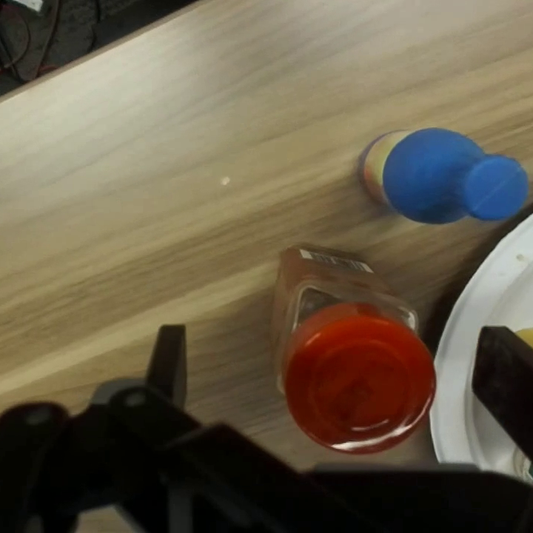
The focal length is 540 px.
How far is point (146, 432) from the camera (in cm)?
10.4
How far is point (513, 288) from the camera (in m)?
0.243
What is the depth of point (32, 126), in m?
0.249
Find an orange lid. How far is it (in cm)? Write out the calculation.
Position in the image: (361, 371)
Endpoints: (285, 377), (434, 377)
Span in the image = 434 − 285 = 149 px
Real span ≈ 4.3 cm
Distance from the camera = focal length × real span ÷ span in the image = 540 × 4.3 ÷ 149 = 15.6 cm
